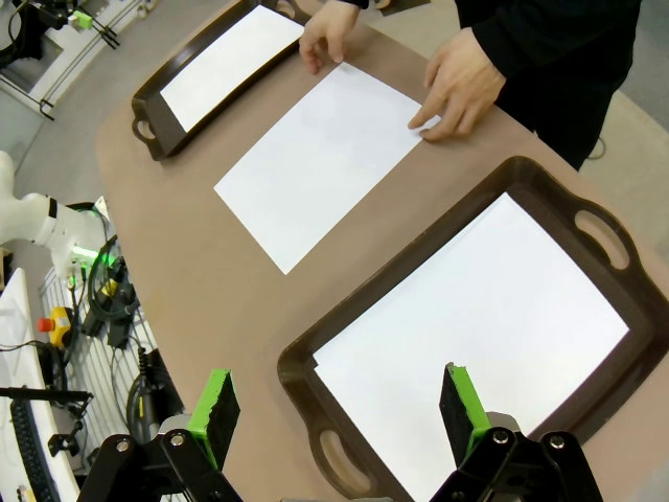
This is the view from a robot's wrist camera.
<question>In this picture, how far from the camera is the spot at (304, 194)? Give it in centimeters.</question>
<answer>51 cm.</answer>
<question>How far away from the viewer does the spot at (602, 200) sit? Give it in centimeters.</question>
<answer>36 cm.</answer>
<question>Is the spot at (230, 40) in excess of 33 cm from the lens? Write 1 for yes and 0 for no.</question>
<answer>1</answer>
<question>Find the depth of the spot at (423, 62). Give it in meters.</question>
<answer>0.51 m.</answer>
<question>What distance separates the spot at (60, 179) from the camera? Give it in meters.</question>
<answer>2.40 m.</answer>
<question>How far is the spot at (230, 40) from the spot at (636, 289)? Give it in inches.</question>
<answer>33 in.</answer>
